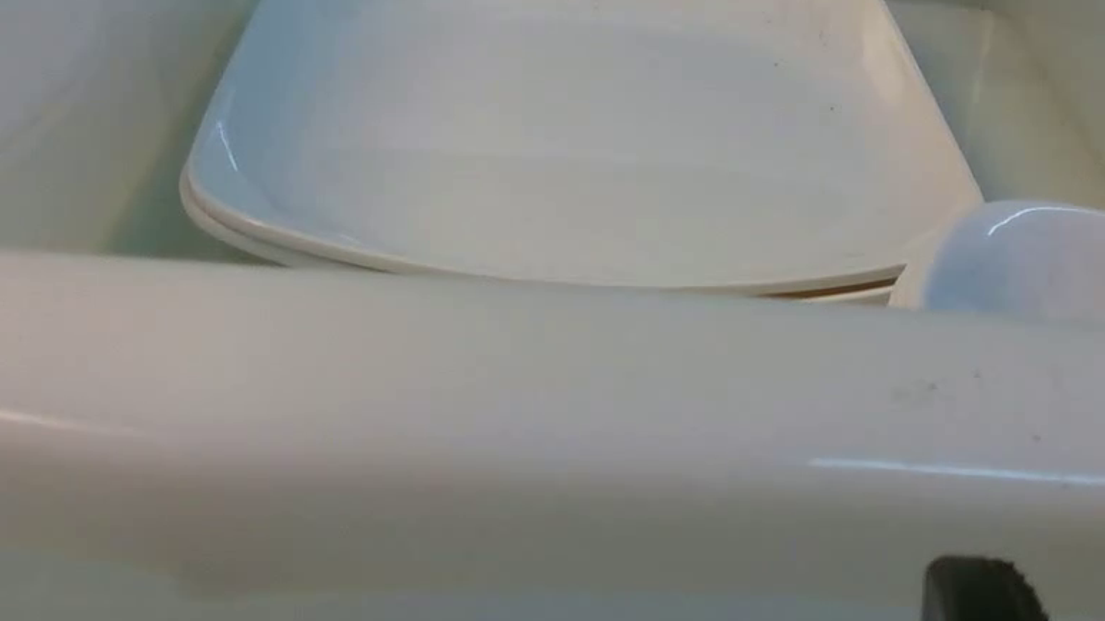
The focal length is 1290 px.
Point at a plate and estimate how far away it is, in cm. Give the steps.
Pixel: (509, 113)
Opposite edges: (218, 87), (952, 139)
Size in pixels = sqrt((952 - 218)**2 + (139 - 87)**2) = 736 px
Actual size ~ 22.5 cm
Distance = focal length * actual size / size in pixels = 1290 * 22.5 / 736 = 39.4 cm
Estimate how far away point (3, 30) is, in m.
0.334
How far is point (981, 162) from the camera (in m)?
0.469
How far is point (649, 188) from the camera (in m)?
0.400
